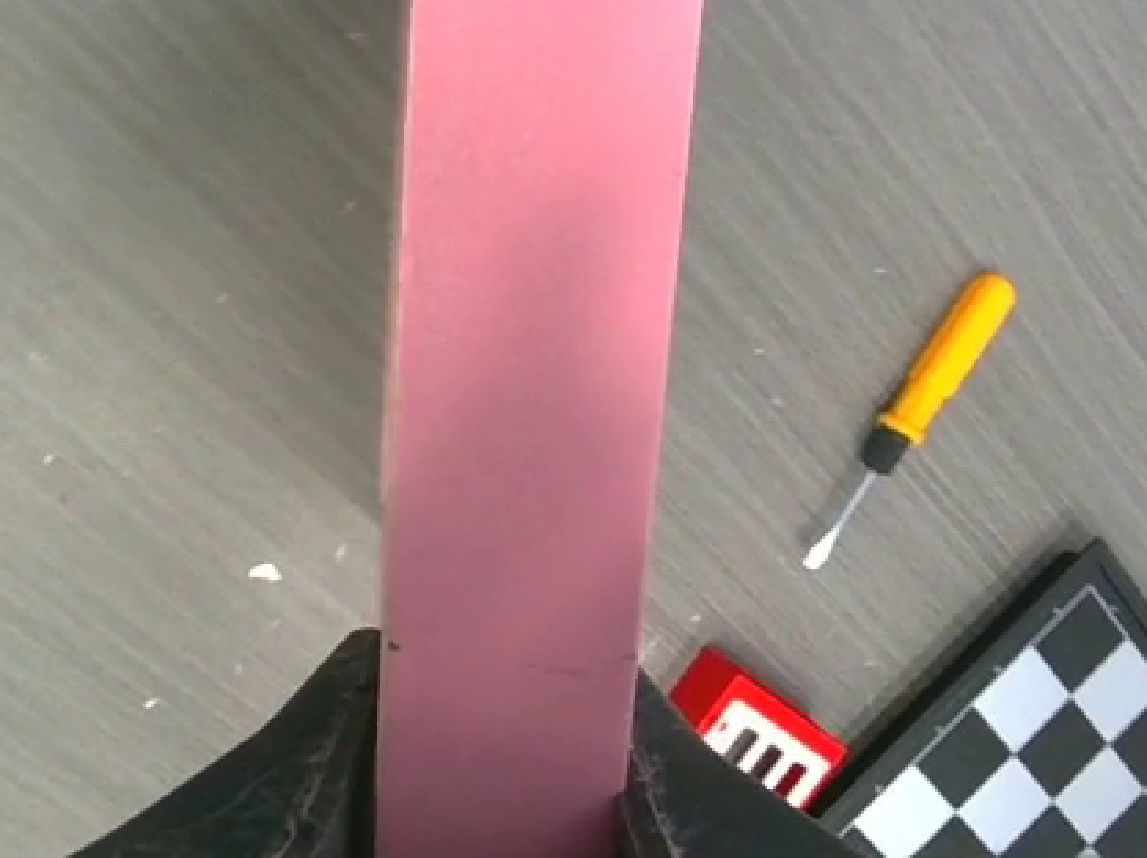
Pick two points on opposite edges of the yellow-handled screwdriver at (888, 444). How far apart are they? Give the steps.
Physical size ≈ 13.7 cm
Opposite edges: (803, 567), (1004, 278)
Size in the image = sqrt((1004 - 803)^2 + (567 - 278)^2) = 352 px
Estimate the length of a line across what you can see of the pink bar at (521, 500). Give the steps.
Physical size ≈ 2.2 cm
Opposite edges: (384, 491), (650, 510)
Size in the image = sqrt((650 - 384)^2 + (510 - 491)^2) = 267 px
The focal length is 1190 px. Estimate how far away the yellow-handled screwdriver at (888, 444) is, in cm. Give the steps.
Depth = focal length * physical size / size in the image = 1190 * 13.7 / 352 = 46.3 cm
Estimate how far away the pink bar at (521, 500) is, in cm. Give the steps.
Depth = focal length * physical size / size in the image = 1190 * 2.2 / 267 = 9.8 cm
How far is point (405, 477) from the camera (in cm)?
9.8
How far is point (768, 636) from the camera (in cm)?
49.1
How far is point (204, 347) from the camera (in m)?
0.399
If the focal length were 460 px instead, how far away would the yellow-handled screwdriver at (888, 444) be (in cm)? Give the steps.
Depth = focal length * physical size / size in the image = 460 * 13.7 / 352 = 17.9 cm
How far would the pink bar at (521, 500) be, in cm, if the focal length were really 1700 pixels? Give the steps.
Depth = focal length * physical size / size in the image = 1700 * 2.2 / 267 = 14.0 cm
